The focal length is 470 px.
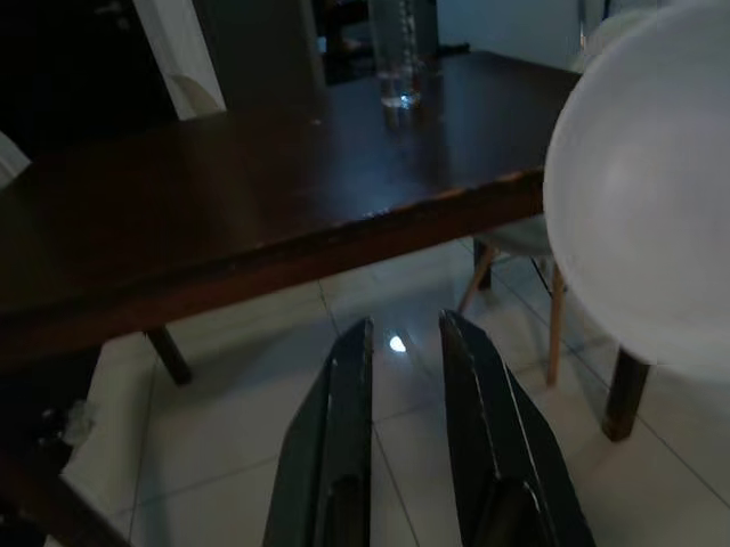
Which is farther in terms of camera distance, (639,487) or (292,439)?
(639,487)

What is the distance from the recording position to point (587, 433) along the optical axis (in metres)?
0.927

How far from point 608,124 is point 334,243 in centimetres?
28.7

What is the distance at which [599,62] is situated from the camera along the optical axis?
193mm

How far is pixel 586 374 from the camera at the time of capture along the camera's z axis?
1025mm

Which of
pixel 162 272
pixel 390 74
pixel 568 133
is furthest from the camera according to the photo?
pixel 390 74

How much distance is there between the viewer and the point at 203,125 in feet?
2.982

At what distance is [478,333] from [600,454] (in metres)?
0.973

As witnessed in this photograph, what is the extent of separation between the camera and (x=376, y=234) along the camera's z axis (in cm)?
45.7

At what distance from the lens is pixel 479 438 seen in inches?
2.94

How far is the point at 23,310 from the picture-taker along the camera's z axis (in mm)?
413

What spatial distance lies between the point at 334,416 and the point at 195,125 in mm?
960

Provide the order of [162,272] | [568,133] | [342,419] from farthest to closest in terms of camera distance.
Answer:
1. [162,272]
2. [568,133]
3. [342,419]

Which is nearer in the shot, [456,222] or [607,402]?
[456,222]

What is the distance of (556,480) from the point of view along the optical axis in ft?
0.216

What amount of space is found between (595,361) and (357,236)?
81.9cm

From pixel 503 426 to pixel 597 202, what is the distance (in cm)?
17.1

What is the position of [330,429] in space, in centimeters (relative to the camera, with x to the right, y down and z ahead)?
(-0.6, 2.5, 7.3)

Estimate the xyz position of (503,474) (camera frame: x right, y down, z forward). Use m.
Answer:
(0.019, 0.029, 0.067)

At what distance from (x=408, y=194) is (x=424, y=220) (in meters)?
0.034

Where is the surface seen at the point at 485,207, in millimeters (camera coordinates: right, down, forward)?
(117, -64, 474)

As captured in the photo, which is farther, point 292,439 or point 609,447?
point 609,447

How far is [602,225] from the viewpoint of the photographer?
0.212 m
